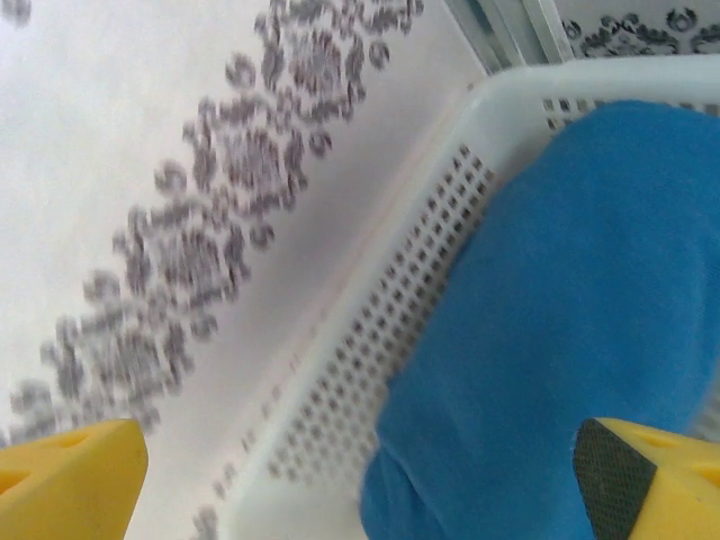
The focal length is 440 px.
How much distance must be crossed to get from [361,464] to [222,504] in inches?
3.89

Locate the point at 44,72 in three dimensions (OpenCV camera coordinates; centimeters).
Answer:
(-11.8, -7.5, 16.3)

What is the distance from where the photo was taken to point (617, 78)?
8.86 inches

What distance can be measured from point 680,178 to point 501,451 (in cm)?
13.8

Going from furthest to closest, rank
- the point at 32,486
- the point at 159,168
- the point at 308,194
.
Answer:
the point at 308,194 → the point at 159,168 → the point at 32,486

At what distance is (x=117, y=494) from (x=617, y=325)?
0.176m

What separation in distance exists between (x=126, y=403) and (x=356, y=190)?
17.2 cm

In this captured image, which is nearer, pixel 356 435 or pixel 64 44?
pixel 64 44

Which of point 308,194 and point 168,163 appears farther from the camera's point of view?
point 308,194

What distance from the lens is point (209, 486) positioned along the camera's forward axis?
0.279 m

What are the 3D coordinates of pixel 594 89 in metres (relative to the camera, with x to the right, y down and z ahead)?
(0.126, -0.100, 0.236)

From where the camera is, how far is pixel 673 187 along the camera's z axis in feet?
0.610

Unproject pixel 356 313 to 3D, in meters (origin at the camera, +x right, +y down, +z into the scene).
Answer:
(-0.003, 0.025, 0.288)

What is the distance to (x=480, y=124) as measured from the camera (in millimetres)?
290

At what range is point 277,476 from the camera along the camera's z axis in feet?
0.947

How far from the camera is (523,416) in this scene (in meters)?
0.176

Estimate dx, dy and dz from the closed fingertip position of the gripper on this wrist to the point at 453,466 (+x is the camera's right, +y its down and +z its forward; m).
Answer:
(0.038, 0.044, 0.090)

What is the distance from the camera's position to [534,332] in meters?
0.186

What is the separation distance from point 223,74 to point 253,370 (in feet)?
0.540

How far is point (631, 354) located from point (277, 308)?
0.182m

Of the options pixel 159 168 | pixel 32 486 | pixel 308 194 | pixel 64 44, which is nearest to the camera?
pixel 32 486

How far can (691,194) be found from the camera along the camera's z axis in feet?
0.599

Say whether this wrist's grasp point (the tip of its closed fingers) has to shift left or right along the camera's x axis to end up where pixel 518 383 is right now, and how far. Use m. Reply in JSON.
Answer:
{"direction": "right", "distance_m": 0.065}

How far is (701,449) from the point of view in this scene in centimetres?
7.5

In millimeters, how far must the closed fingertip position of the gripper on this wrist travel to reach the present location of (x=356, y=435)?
235

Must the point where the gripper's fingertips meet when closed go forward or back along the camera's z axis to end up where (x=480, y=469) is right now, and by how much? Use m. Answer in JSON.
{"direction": "forward", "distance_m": 0.084}

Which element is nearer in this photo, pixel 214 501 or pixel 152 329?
pixel 152 329
